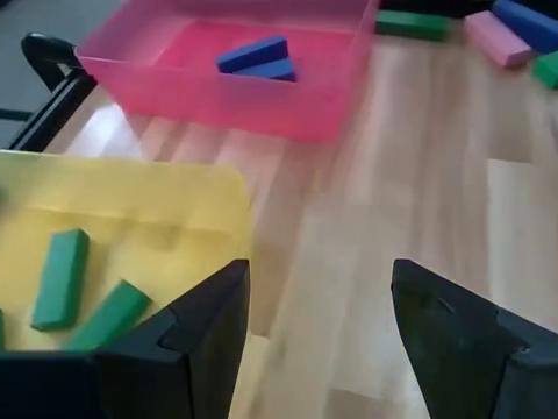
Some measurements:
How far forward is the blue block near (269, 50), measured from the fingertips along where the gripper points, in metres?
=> 0.316 m
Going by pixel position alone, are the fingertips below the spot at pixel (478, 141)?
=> Yes
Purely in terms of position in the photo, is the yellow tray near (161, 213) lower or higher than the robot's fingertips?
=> Higher
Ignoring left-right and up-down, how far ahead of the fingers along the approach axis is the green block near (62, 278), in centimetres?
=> 13.5 cm
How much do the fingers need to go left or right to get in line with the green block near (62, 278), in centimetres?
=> Left 17.2 cm
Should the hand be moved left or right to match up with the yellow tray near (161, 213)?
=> Left
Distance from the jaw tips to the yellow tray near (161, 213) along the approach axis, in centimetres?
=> 18.4 cm
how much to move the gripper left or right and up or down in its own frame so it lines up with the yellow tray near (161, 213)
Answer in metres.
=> Left 0.114 m, down 0.047 m
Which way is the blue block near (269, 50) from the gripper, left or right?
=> Left
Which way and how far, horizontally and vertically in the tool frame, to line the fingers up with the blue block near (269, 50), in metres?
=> Left 0.033 m, up 0.080 m
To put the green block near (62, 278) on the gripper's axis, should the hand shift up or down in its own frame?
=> Down
